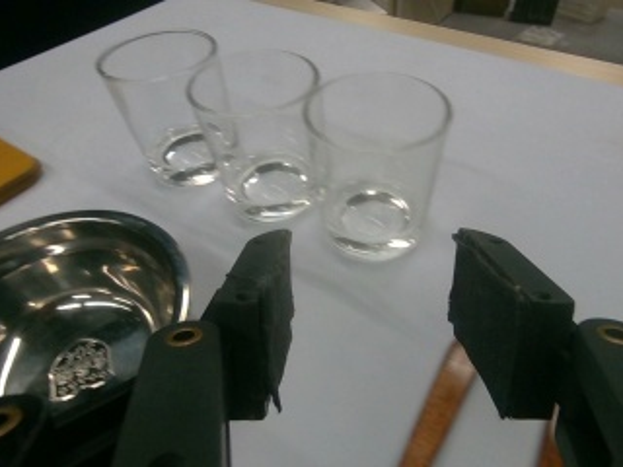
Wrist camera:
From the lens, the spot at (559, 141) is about 31.2 cm away.
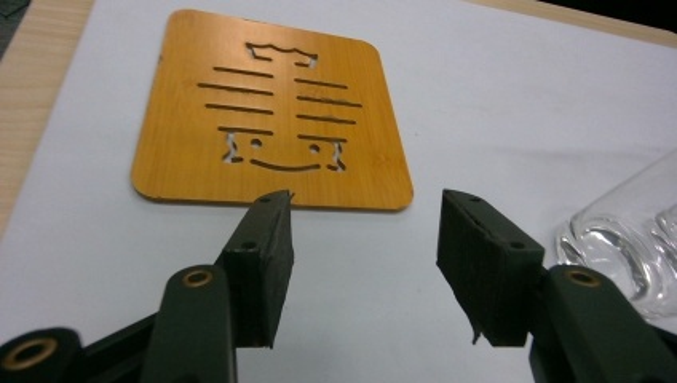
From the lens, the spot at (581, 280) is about 6.7 cm away.
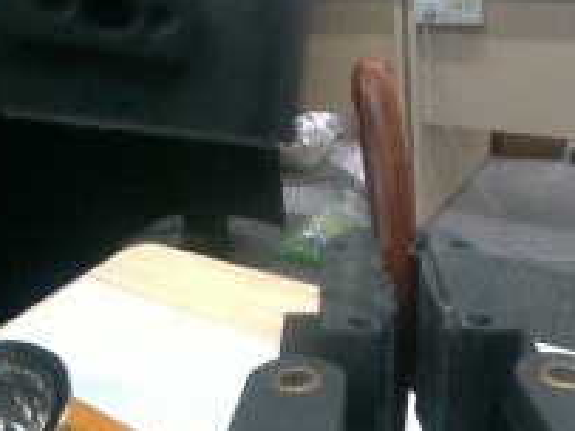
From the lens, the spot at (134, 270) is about 55.1 cm away.
